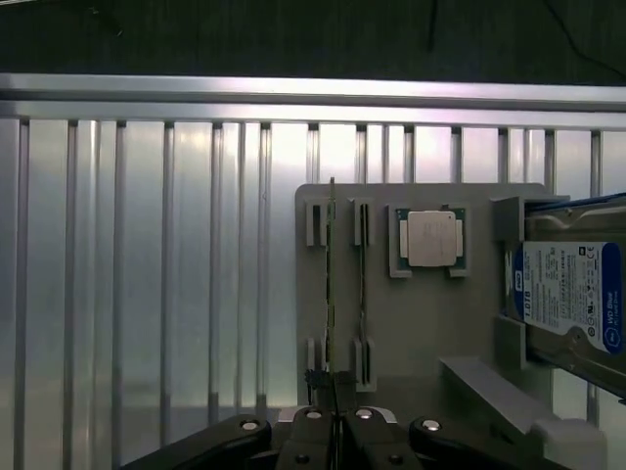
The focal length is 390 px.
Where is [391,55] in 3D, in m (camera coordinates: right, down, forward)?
(0.244, -0.564, 1.172)

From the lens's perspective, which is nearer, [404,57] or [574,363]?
[574,363]

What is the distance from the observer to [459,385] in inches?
10.98

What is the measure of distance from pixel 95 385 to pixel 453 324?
0.976ft

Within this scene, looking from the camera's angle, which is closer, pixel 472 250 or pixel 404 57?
pixel 472 250

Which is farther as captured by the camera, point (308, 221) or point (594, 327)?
point (308, 221)

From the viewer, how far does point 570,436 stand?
176mm

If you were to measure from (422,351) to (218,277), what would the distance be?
176mm

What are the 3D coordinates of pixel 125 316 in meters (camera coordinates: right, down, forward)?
(-0.153, 0.063, 0.315)

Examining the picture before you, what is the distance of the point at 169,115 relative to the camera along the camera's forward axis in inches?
12.48

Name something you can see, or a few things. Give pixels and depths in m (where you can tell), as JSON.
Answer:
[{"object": "grey holder", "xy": [422, 323], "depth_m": 0.310}, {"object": "square processor chip", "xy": [430, 237], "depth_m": 0.298}, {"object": "ram", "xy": [331, 293]}, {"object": "blue-labelled silver hard drive", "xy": [572, 293], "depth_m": 0.229}]

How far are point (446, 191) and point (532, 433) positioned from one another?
0.606ft

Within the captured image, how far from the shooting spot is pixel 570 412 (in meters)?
0.322

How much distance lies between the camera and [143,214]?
0.315 metres

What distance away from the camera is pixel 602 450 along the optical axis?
0.175 metres

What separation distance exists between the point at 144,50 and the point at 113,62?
97mm

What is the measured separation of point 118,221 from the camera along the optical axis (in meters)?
0.316

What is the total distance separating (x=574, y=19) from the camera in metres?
1.204
